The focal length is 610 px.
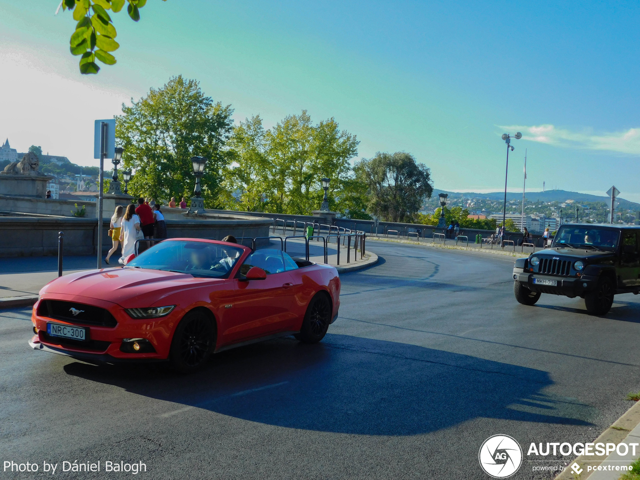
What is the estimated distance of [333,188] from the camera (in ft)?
238

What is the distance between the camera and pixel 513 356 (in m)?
8.29

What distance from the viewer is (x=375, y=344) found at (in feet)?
28.1

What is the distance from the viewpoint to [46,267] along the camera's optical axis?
49.3ft

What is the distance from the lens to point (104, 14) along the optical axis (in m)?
4.09

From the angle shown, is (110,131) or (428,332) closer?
(428,332)

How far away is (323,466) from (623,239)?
11705mm

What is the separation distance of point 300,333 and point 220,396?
2.65 m

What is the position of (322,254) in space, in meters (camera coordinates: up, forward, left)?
(-0.60, 24.59, -0.12)

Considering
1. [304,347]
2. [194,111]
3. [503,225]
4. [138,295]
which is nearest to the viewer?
[138,295]

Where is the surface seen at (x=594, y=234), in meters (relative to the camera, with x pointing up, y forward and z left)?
(0.13, 13.98, -6.30)

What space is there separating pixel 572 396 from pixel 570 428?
44.1 inches

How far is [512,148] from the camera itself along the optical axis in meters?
55.1

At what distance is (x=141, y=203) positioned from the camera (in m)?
17.2

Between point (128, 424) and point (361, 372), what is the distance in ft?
9.56

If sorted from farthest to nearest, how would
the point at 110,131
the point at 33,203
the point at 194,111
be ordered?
the point at 194,111 > the point at 33,203 > the point at 110,131

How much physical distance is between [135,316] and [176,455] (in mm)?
1991

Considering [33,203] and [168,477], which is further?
[33,203]

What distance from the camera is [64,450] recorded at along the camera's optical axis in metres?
4.25

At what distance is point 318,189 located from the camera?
71.5 meters

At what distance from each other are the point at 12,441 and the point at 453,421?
11.6ft

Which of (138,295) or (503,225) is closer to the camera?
(138,295)

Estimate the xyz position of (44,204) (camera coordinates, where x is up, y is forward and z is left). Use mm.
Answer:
(2149, 36812, 16650)
